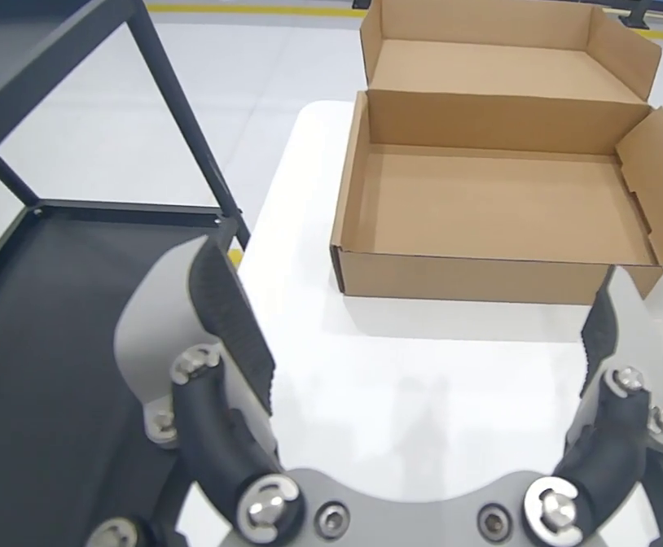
When point [185, 422] and point [271, 150] are compared by distance to the camera, the closer is point [185, 422].
Along the camera's viewing axis, point [313, 312] is 13.2 inches out.
In this image, the depth of point [176, 224] is roughly 25.4 inches.
Point [121, 92] sits 60.9 inches from the camera.
Along the camera's viewing axis, point [60, 55] is 12.9 inches out.
